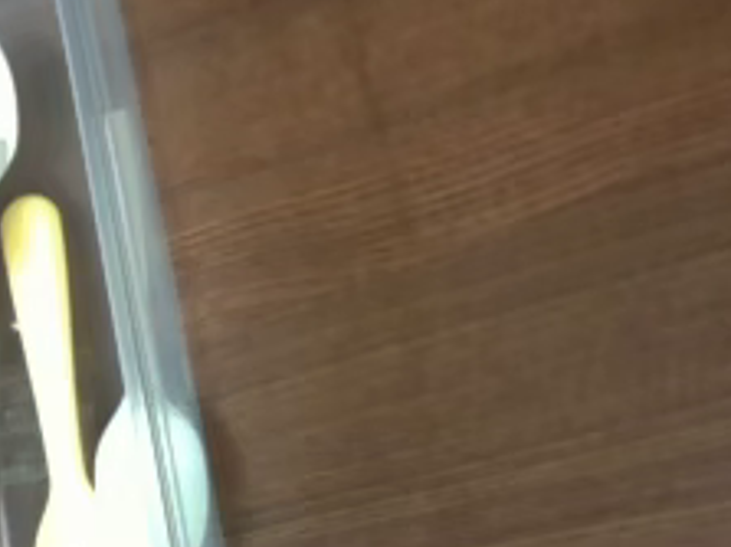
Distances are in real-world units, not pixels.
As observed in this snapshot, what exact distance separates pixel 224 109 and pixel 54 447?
13.5cm

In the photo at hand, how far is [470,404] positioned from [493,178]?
7.6cm

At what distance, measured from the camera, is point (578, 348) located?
35.6cm

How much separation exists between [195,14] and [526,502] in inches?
8.21

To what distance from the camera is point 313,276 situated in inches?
14.51

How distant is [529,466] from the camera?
1.146ft

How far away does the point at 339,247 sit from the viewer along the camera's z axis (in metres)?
0.370

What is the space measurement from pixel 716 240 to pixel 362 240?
0.112 m

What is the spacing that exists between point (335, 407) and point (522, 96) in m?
0.123

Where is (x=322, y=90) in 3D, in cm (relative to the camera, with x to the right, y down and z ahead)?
(-1.6, -6.5, 38.2)

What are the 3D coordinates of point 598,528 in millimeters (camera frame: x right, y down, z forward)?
(70, 79, 344)

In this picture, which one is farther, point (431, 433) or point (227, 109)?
point (227, 109)

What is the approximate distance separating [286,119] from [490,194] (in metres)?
0.076

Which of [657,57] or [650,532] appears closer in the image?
[650,532]

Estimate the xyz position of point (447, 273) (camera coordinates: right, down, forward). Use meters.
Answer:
(0.026, 0.000, 0.364)

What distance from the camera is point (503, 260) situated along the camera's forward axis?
0.364m

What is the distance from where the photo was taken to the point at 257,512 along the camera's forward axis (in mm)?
354

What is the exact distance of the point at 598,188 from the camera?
36.6cm

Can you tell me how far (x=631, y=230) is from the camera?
0.362 meters

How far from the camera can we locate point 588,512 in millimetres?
345
